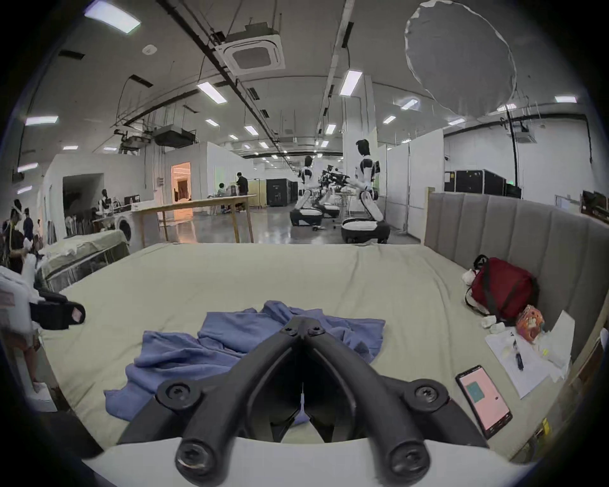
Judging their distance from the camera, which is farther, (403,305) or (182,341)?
(403,305)

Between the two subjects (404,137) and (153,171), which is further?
(404,137)

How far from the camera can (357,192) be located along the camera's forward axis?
8.180 feet

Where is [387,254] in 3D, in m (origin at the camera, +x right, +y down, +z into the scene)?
(0.425, 0.056, 0.865)

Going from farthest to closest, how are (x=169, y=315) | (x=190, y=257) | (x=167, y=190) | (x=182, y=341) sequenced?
(x=167, y=190) > (x=190, y=257) > (x=169, y=315) > (x=182, y=341)

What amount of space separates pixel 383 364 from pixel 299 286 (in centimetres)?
37.2

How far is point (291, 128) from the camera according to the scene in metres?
8.10

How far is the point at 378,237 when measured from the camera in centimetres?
235.4

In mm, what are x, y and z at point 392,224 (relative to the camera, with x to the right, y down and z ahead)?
(1927, -425, 3638)

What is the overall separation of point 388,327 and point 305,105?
28.931 ft

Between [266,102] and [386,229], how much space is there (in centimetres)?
776.6

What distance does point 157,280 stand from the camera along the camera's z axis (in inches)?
22.66

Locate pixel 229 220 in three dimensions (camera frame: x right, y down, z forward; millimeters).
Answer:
(-2438, -761, 5482)

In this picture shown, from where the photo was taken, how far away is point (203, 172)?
19.692ft

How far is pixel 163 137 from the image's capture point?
438.9 cm

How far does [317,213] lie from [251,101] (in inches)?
250.61

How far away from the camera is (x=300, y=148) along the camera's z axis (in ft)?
26.60

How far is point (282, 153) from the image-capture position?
7.53 metres

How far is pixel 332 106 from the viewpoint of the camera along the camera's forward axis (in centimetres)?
595.4

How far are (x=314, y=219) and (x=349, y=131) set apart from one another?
3691 millimetres

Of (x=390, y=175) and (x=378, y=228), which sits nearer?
(x=378, y=228)

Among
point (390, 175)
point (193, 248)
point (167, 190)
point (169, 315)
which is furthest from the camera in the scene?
point (167, 190)

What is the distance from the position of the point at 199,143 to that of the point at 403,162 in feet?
23.36
